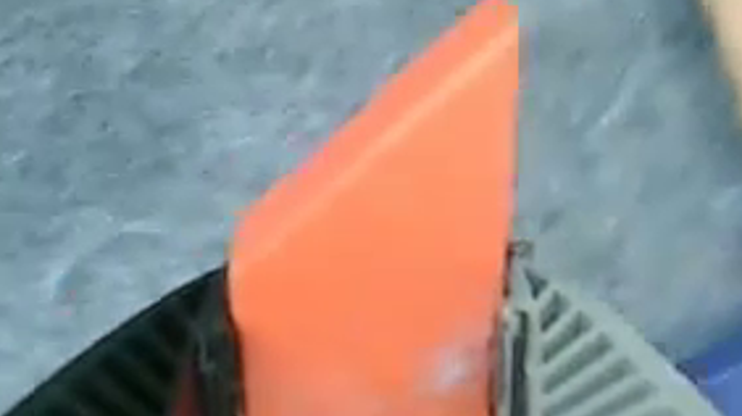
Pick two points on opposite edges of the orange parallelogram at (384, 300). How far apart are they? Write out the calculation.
Actual size ≈ 2.9 cm
Edge pixels: (229, 295), (499, 304)
Size in pixels = √((499 − 229)² + (304 − 295)²) = 270 px
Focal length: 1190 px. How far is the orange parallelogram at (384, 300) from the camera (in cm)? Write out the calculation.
Distance = focal length × actual size / size in pixels = 1190 × 2.9 / 270 = 12.8 cm
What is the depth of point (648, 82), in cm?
17.0
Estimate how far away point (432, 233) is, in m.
0.12
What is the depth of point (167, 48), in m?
0.17
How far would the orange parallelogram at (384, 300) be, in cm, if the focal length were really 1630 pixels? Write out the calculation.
Distance = focal length × actual size / size in pixels = 1630 × 2.9 / 270 = 17.5 cm
